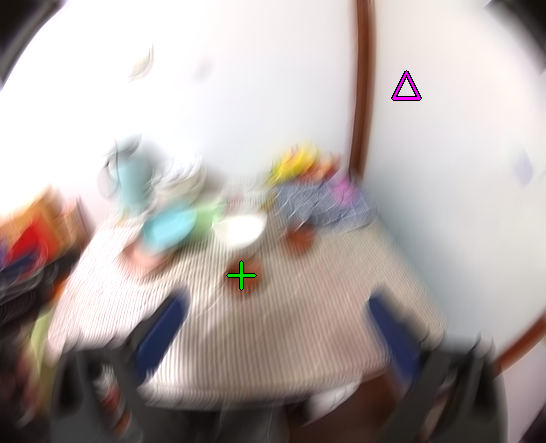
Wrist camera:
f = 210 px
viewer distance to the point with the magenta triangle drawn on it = 16.3 inches
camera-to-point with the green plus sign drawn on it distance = 16.0 inches
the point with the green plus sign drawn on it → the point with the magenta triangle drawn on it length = 26.9 inches
